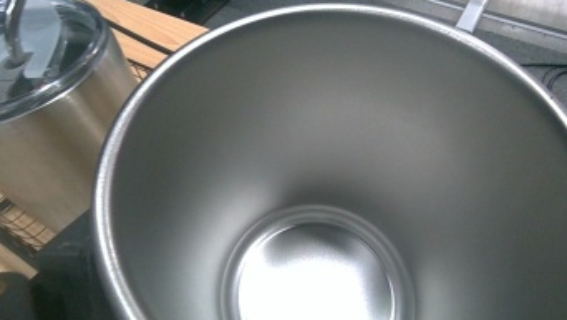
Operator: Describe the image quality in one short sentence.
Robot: The photo is slightly soft and grainy, with a bright reflection at the bottom of the cup.
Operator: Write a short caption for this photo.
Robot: Looking down into an empty metal cup
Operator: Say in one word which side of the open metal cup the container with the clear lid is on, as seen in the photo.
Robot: Left
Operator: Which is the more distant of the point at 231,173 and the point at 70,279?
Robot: The point at 231,173.
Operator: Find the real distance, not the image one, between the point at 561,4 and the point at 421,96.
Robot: Approx. 190.9 cm.
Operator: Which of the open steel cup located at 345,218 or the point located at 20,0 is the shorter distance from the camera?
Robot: The open steel cup.
